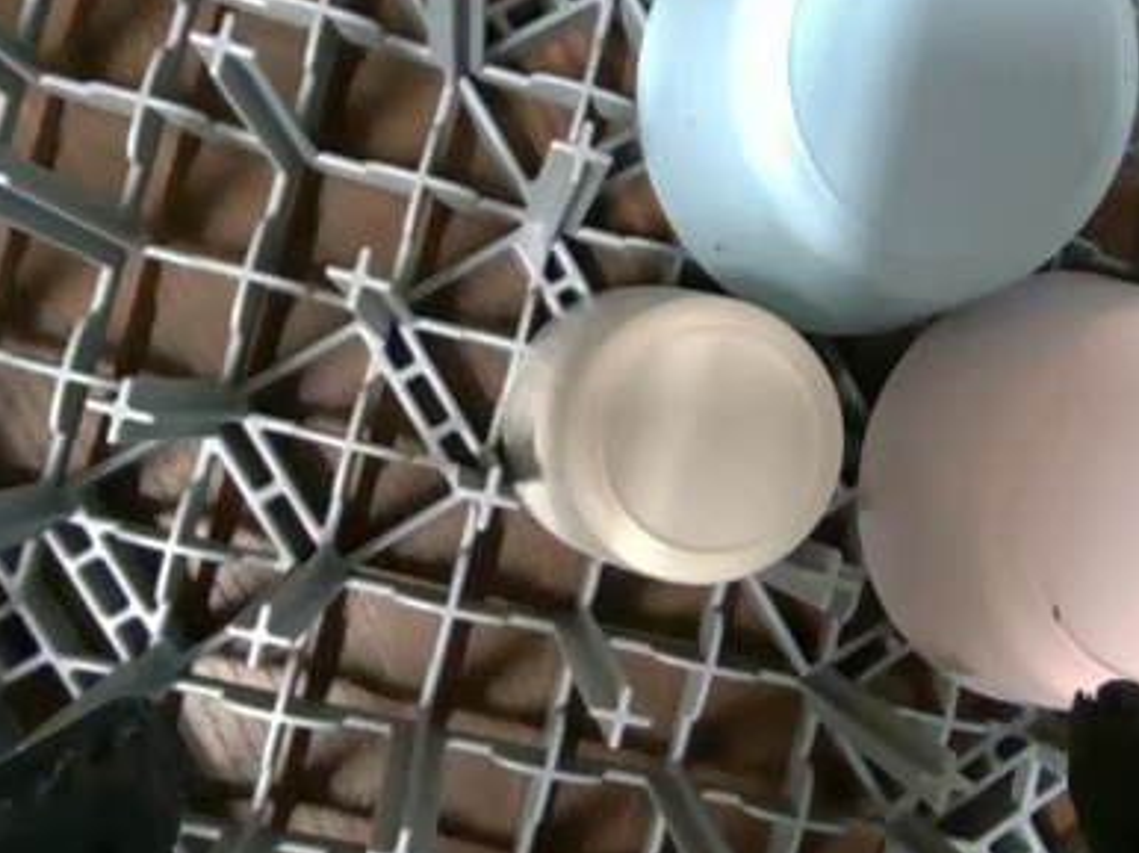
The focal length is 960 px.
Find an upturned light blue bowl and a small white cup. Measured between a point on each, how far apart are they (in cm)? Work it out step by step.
Upturned light blue bowl: pixel (883, 78), depth ≈ 20.1 cm
Small white cup: pixel (674, 435), depth ≈ 18.7 cm
Difference in the image plane ≈ 8.7 cm
Depth difference = 20.1 - 18.7 = 1.4 cm
Distance = √(difference in the image plane² + depth difference²) = √(8.7² + 1.4²) = 8.8 cm
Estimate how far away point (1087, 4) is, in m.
0.205
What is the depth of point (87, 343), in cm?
25.4
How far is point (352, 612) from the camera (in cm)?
27.9
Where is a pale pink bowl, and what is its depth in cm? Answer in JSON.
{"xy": [1102, 476], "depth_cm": 21.4}
